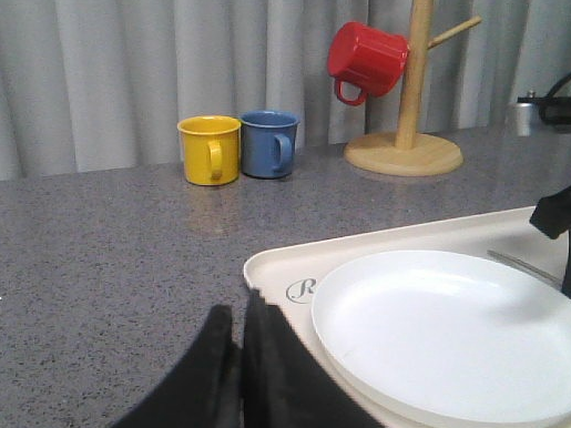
1. The red mug wider than 4 cm?
(A) No
(B) Yes
(B) Yes
2. Where the red mug at (368,59) currently is, that's where the wooden mug tree at (405,133) should go; what's the move in the camera's left/right, up/down and forward/back directions?
(A) left 7 cm, up 7 cm, back 9 cm
(B) right 7 cm, up 7 cm, back 9 cm
(C) right 7 cm, down 7 cm, back 9 cm
(D) left 7 cm, down 7 cm, back 9 cm
(A) left 7 cm, up 7 cm, back 9 cm
